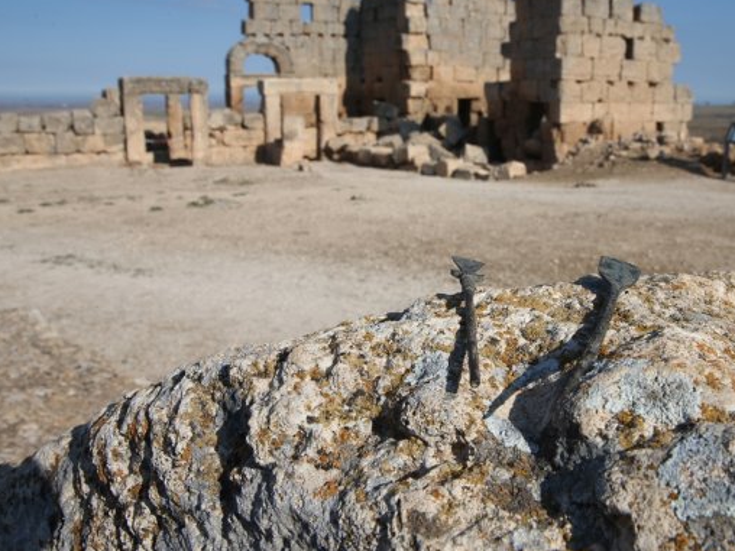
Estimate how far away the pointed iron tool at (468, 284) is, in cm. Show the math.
Edge pixels: (475, 259), (470, 384)
Actual size across the line of sight: about 28.8 cm
Apparent size = sqrt((475 - 470)^2 + (384 - 259)^2) = 125 px
Focal length: about 740 px
Depth = focal length * actual size / apparent size = 740 * 28.8 / 125 = 170.5 cm
